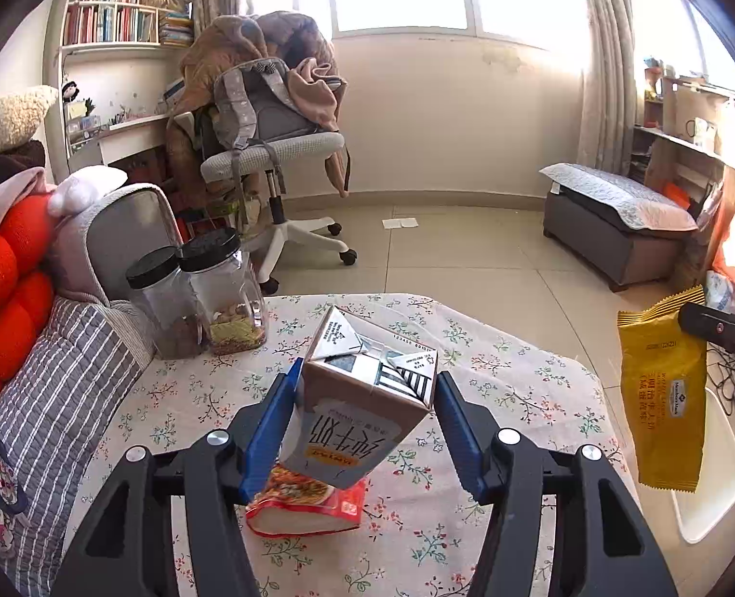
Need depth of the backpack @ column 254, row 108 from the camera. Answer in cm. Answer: Approx. 80.7cm
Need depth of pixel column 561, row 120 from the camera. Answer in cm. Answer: Approx. 122.5cm
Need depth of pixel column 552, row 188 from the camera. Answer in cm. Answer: Approx. 111.6cm
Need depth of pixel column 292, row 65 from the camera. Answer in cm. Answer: Approx. 87.0cm
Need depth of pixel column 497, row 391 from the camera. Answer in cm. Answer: Approx. 30.9cm
